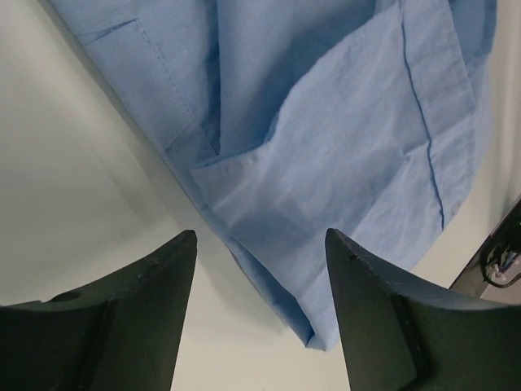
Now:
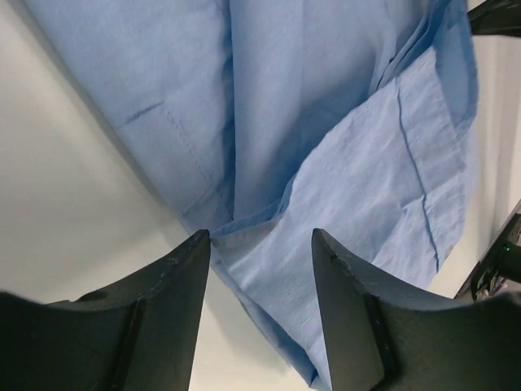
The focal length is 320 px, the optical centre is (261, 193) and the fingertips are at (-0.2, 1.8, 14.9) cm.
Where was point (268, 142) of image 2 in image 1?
[255, 69]
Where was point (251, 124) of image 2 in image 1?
[235, 50]
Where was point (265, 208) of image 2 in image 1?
[253, 143]
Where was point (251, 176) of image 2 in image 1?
[237, 105]
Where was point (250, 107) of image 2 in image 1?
[234, 26]
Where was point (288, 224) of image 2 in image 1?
[279, 162]
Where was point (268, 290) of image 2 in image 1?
[258, 233]
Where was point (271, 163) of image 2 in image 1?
[259, 93]
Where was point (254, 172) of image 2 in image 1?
[240, 101]
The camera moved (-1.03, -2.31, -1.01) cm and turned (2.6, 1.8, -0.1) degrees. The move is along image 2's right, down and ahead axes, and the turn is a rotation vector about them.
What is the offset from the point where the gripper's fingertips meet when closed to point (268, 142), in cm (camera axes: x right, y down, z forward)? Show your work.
Same point in image 1: (255, 69)
Lens distortion: small
Without the rotation = (255, 69) rotated by (-2.6, -1.8, 0.1) degrees = (245, 85)
Shift in y = 85 - 142 = -57 px
Pixels from centre = 85 - 193 = -108 px
Depth = (focal length * move down - pixels from centre * move ahead) / shift = (320 * (-2.31) - (-108) * (-1.01)) / (-57) = (-739.2 - 109.08) / (-57) = -848.28 / (-57) = 14.9 cm
Right of the camera = (x - centre x) * depth / focal length = (268 - 261) * 14.9 / 320 = 0.3 cm
Down from the camera = (y - centre y) * depth / focal length = (142 - 193) * 14.9 / 320 = -2.4 cm
Offset = (right, down, depth) - fingertips = (0.3, -2.4, 14.9) - (-0.2, 1.8, 14.9) = (0.5, -4.2, 0.0) cm
Between the fingers? no
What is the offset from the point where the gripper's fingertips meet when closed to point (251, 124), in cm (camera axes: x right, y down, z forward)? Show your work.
Same point in image 1: (235, 50)
Lens distortion: small
Without the rotation = (235, 50) rotated by (-2.6, -1.8, 0.1) degrees = (226, 67)
Shift in y = 67 - 124 = -57 px
Pixels from centre = 67 - 193 = -126 px
Depth = (focal length * move down - pixels from centre * move ahead) / shift = (320 * (-2.31) - (-126) * (-1.01)) / (-57) = (-739.2 - 127.26) / (-57) = -866.46 / (-57) = 15.2 cm
Right of the camera = (x - centre x) * depth / focal length = (251 - 261) * 15.2 / 320 = -0.5 cm
Down from the camera = (y - centre y) * depth / focal length = (124 - 193) * 15.2 / 320 = -3.3 cm
Offset = (right, down, depth) - fingertips = (-0.5, -3.3, 15.2) - (-0.2, 1.8, 14.9) = (-0.3, -5.1, 0.3) cm
Between the fingers? no
